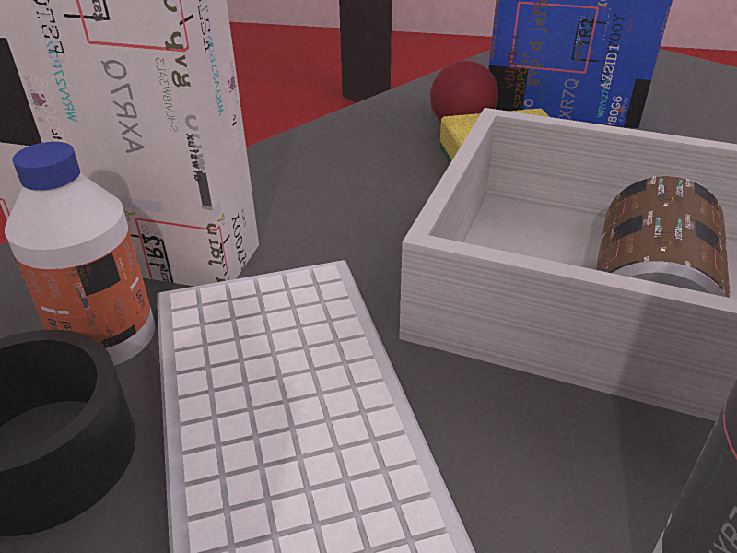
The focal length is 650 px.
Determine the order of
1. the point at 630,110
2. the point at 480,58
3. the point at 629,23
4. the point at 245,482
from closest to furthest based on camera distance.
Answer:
1. the point at 245,482
2. the point at 629,23
3. the point at 630,110
4. the point at 480,58

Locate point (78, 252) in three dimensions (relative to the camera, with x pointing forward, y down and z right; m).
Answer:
(0.346, -0.013, -0.154)

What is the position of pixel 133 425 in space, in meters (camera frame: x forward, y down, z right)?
(0.352, 0.081, -0.127)

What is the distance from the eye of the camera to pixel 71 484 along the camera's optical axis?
304 mm

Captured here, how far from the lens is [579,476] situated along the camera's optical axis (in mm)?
332

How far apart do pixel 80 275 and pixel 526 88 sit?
484mm

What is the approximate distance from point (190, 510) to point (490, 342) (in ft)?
0.626

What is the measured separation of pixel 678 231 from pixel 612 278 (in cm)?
6.4

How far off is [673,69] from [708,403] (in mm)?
568

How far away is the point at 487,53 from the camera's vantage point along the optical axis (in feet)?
2.740

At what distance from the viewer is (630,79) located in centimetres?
63.1

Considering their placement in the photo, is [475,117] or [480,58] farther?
[480,58]

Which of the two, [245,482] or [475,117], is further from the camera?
[475,117]

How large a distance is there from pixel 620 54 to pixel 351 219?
12.51 inches

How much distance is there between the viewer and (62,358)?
353mm

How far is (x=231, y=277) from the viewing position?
17.95 inches

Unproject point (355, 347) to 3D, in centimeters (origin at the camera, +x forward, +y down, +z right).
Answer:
(38.4, 4.2, -0.8)

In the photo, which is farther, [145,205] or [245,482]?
[145,205]

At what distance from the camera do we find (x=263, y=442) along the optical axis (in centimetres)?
32.9

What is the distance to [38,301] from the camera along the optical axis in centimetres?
36.8

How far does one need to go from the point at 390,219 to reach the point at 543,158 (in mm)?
130

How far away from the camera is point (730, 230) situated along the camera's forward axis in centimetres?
48.8

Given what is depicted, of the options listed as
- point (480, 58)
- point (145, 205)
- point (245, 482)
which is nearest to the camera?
point (245, 482)
